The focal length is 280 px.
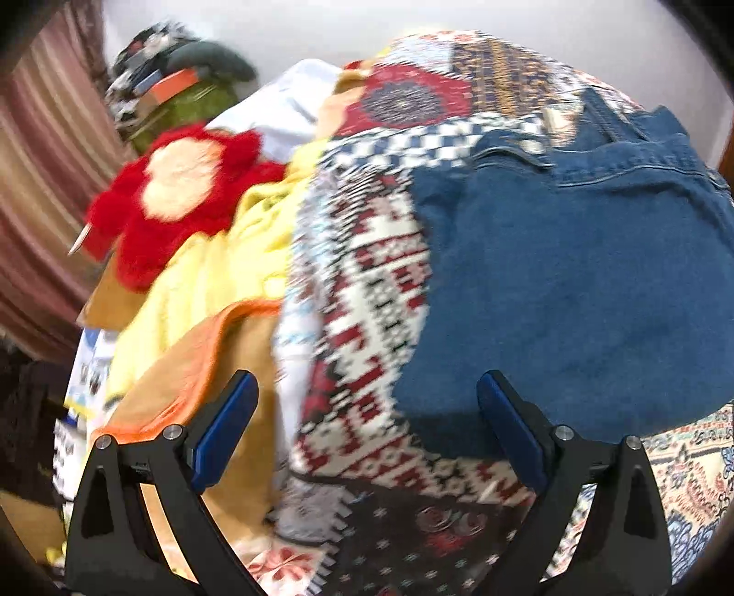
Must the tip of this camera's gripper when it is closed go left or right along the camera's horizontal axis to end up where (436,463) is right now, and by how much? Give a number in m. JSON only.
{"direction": "right", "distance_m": 0.039}

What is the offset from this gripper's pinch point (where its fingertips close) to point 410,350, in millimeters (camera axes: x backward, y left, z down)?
(-35, -25, -1)

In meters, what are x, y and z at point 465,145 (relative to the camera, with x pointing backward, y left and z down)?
(-0.217, -0.087, -0.134)

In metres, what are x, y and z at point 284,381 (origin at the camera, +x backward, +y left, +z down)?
(-0.139, 0.045, 0.046)

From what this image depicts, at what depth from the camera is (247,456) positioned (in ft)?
0.37

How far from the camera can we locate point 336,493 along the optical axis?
0.13 m

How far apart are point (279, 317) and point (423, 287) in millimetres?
91

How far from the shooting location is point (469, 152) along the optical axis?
213 millimetres

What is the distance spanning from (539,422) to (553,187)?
181mm

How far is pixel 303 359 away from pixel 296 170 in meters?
0.23

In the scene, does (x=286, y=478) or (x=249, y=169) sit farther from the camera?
(x=249, y=169)

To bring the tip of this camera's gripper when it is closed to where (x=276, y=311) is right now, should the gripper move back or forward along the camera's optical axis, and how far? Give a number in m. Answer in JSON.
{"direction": "forward", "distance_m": 0.032}

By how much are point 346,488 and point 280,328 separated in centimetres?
10.0

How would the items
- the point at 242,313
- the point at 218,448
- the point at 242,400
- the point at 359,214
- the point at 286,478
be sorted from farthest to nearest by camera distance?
1. the point at 359,214
2. the point at 242,313
3. the point at 286,478
4. the point at 242,400
5. the point at 218,448

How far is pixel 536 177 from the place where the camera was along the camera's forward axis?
175mm

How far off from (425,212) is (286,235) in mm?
104

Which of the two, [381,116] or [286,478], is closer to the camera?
[286,478]

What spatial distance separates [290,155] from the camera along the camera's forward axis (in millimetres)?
457

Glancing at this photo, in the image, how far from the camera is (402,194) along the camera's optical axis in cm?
19.8

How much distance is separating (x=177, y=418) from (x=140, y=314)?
0.296ft

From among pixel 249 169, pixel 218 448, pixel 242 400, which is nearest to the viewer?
pixel 218 448

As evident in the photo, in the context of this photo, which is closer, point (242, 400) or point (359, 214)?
point (242, 400)

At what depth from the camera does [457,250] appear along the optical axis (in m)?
0.17

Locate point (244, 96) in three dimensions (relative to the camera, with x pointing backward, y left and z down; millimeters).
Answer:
(-1167, 689, -1105)

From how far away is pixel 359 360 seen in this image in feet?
0.50

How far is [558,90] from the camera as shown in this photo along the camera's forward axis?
298mm

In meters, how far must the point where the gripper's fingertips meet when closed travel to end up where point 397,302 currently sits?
0.05
